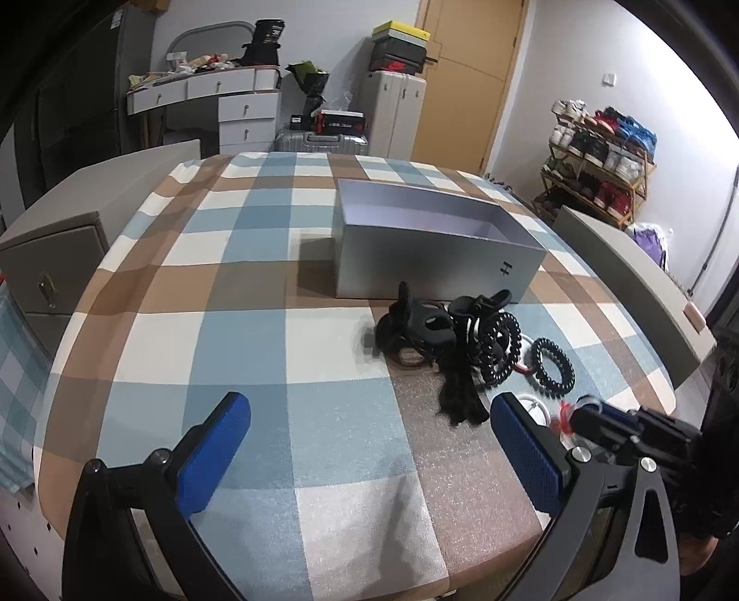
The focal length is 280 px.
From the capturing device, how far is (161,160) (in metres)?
0.334

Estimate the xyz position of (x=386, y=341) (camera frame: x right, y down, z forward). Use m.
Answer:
(0.011, 0.017, 0.186)

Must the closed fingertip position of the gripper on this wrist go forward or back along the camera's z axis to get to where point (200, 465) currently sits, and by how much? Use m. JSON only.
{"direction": "back", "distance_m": 0.067}

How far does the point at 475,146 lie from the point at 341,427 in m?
2.606

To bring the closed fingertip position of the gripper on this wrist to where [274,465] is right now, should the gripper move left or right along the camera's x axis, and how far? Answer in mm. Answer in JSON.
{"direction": "left", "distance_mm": 48}

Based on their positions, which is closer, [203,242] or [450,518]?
[450,518]

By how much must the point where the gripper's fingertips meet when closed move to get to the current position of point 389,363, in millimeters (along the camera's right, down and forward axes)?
(13, -4, 55)

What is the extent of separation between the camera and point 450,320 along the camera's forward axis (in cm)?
18.3

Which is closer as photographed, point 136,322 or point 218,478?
point 218,478

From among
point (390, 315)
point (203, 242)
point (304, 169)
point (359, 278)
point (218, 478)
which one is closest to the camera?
point (218, 478)

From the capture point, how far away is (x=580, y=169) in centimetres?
114.0

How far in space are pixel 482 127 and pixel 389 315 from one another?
253.2cm

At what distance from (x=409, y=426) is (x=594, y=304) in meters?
0.326

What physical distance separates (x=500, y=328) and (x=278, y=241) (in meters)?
0.218

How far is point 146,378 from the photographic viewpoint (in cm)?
13.9

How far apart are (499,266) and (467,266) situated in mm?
32

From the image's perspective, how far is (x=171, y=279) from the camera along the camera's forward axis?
20.4cm

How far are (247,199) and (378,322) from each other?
271 mm

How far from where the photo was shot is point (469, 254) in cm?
20.7

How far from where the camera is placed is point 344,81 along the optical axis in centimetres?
148.1

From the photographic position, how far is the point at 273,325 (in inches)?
7.52

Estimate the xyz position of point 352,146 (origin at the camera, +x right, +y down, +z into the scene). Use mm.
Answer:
(-89, -863, 1263)

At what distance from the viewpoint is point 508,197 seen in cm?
55.5

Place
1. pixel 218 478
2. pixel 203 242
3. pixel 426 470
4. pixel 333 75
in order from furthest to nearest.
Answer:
pixel 333 75
pixel 203 242
pixel 426 470
pixel 218 478

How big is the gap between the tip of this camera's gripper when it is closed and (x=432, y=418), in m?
0.055

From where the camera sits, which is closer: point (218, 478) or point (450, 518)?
point (218, 478)

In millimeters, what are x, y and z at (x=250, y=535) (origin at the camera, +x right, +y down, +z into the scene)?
(-56, 103, 96)
